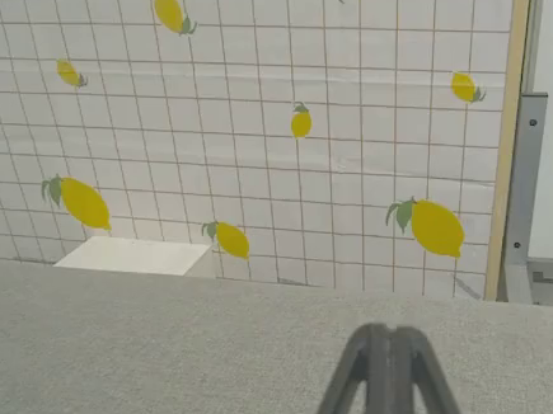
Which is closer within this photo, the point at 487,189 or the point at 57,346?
the point at 57,346

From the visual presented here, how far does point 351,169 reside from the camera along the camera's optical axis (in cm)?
95.0

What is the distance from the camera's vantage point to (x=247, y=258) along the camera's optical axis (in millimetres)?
1072

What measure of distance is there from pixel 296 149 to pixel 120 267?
0.34 metres

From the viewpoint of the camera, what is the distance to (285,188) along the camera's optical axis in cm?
100.0

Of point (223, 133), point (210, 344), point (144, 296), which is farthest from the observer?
point (223, 133)

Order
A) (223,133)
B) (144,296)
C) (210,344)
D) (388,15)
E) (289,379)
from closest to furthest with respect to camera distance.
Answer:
(289,379) → (210,344) → (144,296) → (388,15) → (223,133)

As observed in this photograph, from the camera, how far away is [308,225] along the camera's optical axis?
101.0 centimetres

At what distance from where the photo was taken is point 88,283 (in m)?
0.51

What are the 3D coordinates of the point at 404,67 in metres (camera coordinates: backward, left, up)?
(-0.872, -0.178, 0.190)

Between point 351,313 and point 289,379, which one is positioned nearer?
point 289,379

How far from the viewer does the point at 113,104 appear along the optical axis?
41.00 inches

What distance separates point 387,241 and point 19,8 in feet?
2.14

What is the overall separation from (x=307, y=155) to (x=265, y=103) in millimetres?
97

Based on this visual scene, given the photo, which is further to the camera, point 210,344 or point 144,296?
point 144,296

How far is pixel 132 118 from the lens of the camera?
1040mm

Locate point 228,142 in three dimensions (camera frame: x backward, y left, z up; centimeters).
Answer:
(-100.2, 6.9, 9.6)

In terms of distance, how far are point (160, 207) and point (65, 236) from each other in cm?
20.9

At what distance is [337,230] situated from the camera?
996 mm

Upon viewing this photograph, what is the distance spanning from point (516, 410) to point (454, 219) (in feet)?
2.07

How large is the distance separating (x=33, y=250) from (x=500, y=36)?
869 millimetres

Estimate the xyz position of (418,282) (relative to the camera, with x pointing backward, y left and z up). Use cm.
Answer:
(-96.7, -22.6, -11.9)

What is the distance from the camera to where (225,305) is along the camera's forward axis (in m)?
0.46
